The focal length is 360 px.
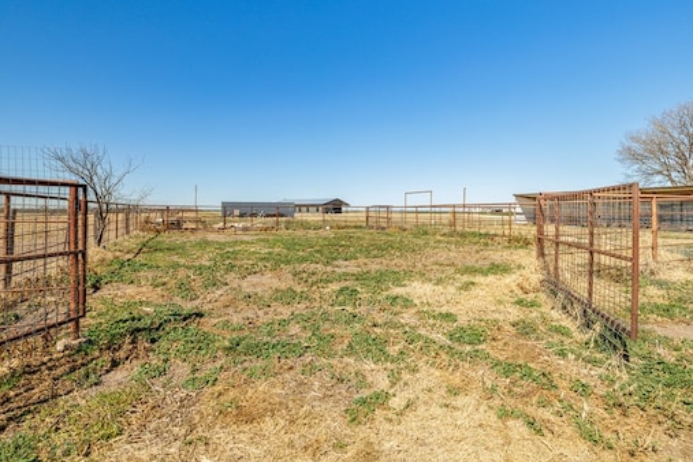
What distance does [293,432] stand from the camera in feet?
9.65

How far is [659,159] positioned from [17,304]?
40.9 meters

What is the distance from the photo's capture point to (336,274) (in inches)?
359

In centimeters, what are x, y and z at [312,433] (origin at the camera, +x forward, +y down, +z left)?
(292, 159, 27)

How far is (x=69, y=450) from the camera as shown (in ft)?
8.79

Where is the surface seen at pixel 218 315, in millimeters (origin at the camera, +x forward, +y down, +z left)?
(5905, 1349, 2074)

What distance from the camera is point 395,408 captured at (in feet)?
10.8

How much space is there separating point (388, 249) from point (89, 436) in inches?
456

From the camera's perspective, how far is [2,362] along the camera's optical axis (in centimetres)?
396

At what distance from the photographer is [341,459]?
2.63m

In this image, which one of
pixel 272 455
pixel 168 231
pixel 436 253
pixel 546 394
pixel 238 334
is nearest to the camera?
pixel 272 455

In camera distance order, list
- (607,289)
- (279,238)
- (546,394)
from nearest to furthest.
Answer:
(546,394) < (607,289) < (279,238)

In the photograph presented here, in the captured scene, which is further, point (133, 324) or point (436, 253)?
point (436, 253)

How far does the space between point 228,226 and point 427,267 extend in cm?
1910

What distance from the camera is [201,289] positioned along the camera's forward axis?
7.54 m

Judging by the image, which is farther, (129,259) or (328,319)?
(129,259)

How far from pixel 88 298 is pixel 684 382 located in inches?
334

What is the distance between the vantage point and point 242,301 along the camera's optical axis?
6675mm

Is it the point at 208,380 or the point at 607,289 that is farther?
the point at 607,289

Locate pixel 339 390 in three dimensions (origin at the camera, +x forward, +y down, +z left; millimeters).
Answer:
(3615, 1553, 68)

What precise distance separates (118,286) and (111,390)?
187 inches

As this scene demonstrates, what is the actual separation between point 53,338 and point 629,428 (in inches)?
244

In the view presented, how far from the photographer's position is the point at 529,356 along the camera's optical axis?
14.3ft
